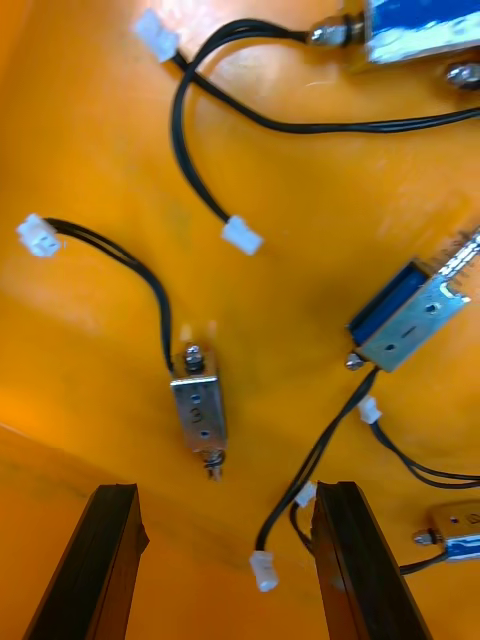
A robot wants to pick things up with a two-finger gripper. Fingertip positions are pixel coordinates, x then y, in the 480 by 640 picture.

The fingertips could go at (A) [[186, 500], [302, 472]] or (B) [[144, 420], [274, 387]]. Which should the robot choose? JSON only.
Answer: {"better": "B", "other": "misses"}

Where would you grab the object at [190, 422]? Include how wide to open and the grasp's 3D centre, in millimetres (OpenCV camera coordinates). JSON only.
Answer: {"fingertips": [[153, 414], [262, 389]], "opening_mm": 38, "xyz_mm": [-8, 31, 132]}

